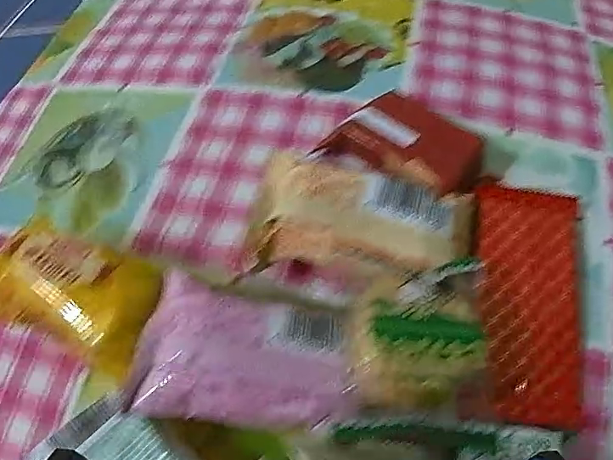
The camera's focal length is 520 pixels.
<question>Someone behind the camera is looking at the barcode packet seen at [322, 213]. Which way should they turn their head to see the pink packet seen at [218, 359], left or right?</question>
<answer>Left.</answer>
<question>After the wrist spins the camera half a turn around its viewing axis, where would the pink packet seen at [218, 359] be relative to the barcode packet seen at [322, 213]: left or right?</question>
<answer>Right.</answer>
